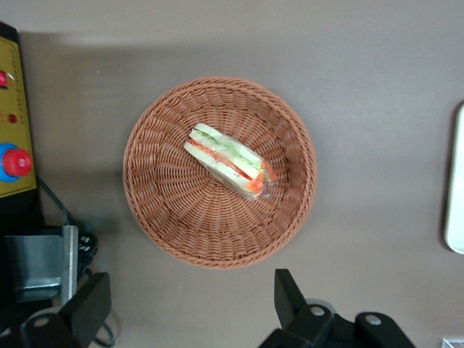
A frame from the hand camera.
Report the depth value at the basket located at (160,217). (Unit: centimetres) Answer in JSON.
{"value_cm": 46.6}

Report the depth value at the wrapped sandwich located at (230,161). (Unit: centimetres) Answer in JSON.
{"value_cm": 36.6}

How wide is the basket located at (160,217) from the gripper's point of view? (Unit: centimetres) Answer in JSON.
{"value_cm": 29.1}

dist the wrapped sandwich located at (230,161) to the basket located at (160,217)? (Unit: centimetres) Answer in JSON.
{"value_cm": 17.8}

